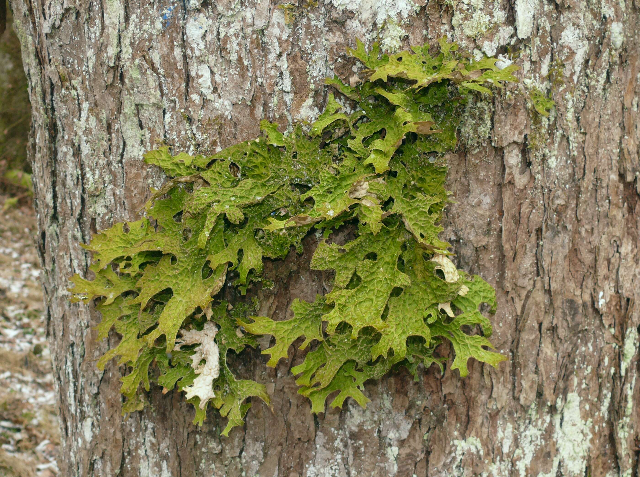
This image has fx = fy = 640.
Can you tell how far the white bleached lichen patch @ (199, 355) is from the camera?
A. 78.2 cm
B. 36.5 cm
C. 17.0 cm
B. 36.5 cm
Estimate the camera's range to pixel (505, 222).
A. 53.3 cm
B. 36.1 cm
B. 36.1 cm
Estimate the camera's range to pixel (380, 10).
A. 62.9 cm
B. 34.9 cm
B. 34.9 cm
